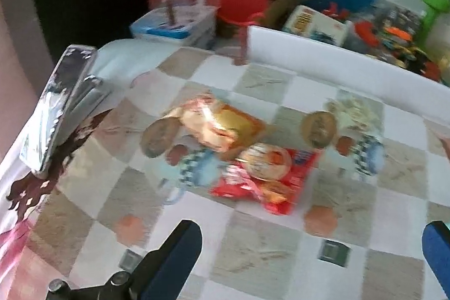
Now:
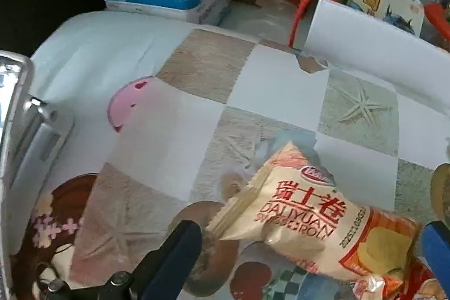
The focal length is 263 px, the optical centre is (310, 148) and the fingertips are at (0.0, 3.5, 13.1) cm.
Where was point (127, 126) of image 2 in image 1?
[138, 86]
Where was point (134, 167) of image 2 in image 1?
[138, 102]
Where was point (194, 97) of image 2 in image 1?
[172, 77]
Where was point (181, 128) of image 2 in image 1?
[164, 89]
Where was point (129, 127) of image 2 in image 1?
[138, 87]
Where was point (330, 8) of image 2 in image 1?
[256, 31]
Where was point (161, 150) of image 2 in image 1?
[152, 97]
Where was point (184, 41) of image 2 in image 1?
[173, 53]
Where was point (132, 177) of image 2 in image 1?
[136, 106]
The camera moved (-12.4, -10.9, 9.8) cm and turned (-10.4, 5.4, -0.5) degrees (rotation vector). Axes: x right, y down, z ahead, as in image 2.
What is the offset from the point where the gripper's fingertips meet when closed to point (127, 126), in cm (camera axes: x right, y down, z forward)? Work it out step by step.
Same point in image 1: (138, 86)
Lens distortion: too large to triangulate
Estimated depth: about 12.5 cm
Right of the camera: about -10.6 cm
Down from the camera: about -1.3 cm
Offset = (right, down, depth) - fingertips = (-10.6, -1.3, 12.5) - (0.0, 3.5, 13.1) = (-10.6, -4.8, -0.6) cm
Between the fingers? no
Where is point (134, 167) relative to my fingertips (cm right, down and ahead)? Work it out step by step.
Same point in image 1: (138, 102)
Lens distortion: too large to triangulate
Estimated depth: about 12.2 cm
Right of the camera: about -9.8 cm
Down from the camera: about 1.1 cm
Offset = (right, down, depth) - fingertips = (-9.8, 1.1, 12.2) - (0.0, 3.5, 13.1) = (-9.8, -2.4, -0.9) cm
Between the fingers? no
